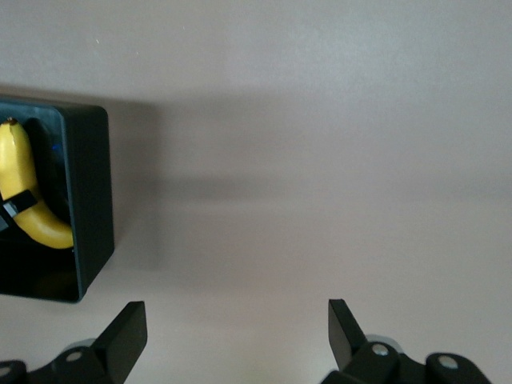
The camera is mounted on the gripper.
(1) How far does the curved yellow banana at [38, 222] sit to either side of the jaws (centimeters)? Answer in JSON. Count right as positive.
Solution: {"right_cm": -28.7}
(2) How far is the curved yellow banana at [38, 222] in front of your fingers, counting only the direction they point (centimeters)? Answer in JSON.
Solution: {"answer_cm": 25.9}
